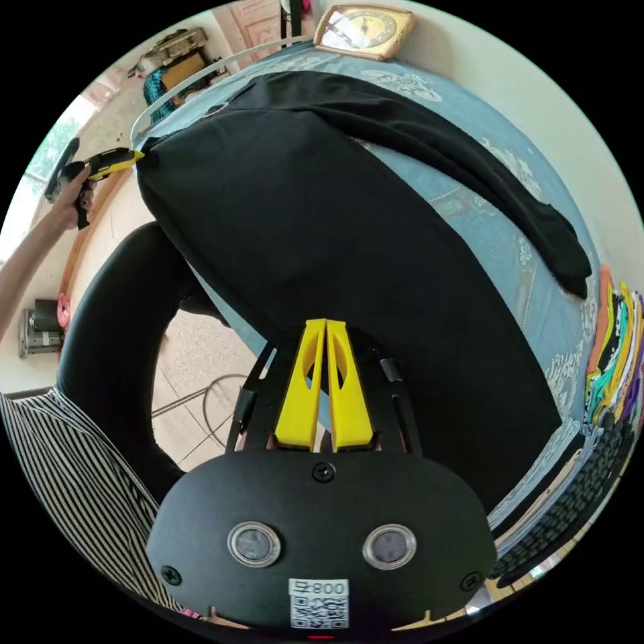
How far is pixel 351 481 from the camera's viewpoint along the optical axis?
43 millimetres

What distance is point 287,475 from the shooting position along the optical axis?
0.143 feet

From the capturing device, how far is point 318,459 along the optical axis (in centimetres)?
4.8

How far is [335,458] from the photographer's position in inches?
1.90
